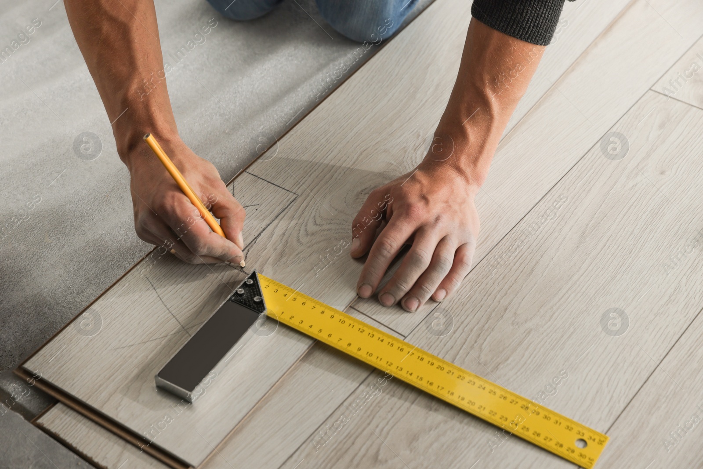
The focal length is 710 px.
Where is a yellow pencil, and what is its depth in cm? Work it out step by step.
Position in the image: (182, 184)
Endpoints: (146, 134), (223, 237)
Apparent span = √((223 - 146)² + (237 - 134)²) = 129 px
Physical span ≈ 10.3 cm
Distance from the camera = focal length × physical span / apparent span = 710 × 10.3 / 129 = 56.7 cm
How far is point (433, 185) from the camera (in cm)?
64.2
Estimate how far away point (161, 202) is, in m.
0.592
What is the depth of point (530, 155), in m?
0.711
